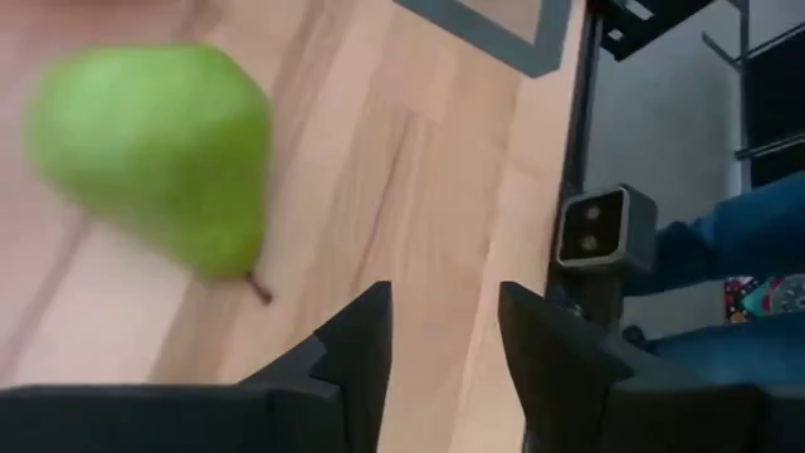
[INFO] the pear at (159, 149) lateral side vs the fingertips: left
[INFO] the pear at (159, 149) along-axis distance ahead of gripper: 2.7 cm
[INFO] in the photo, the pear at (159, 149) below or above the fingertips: above
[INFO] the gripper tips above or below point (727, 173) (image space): below
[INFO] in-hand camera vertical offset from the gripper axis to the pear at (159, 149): up 3.7 cm
